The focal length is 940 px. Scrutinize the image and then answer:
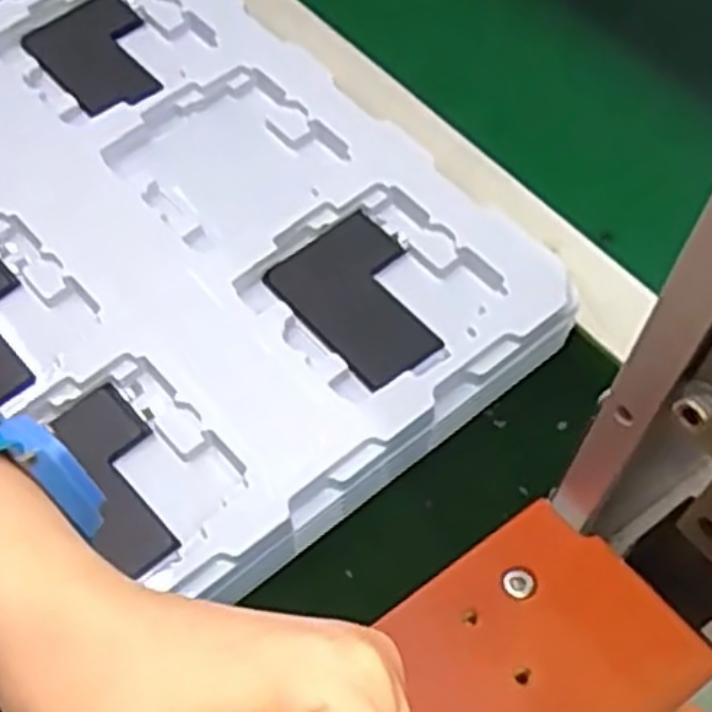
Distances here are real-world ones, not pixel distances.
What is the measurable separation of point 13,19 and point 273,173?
165mm

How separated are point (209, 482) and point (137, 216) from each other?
13.4 cm

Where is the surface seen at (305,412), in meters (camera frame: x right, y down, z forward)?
(-0.021, 0.023, 0.373)

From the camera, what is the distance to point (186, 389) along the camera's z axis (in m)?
0.376

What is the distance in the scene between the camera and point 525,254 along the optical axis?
42.6 centimetres

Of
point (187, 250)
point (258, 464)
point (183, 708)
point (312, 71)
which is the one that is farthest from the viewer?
point (312, 71)

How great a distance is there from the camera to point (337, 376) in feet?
1.273

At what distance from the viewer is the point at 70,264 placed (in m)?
0.408

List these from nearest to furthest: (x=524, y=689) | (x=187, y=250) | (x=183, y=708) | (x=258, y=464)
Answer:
(x=183, y=708) < (x=524, y=689) < (x=258, y=464) < (x=187, y=250)

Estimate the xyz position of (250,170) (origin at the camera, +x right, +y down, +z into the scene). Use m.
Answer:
(-0.050, -0.084, 0.445)

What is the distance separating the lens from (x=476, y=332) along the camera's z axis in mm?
394

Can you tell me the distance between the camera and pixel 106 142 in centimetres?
44.7

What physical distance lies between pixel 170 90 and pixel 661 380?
0.325 m

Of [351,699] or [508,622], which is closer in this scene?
[351,699]

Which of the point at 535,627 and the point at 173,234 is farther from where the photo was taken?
the point at 173,234

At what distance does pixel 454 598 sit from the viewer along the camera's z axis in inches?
9.97

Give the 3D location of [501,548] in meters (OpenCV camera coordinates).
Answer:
(0.040, 0.054, 0.261)

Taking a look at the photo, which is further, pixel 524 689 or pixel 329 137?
pixel 329 137

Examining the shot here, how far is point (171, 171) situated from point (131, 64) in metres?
0.079

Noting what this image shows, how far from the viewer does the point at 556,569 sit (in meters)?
0.261

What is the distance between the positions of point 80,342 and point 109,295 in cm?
2.4

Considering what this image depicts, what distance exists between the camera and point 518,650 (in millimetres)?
248

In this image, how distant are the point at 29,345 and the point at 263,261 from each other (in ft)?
0.347
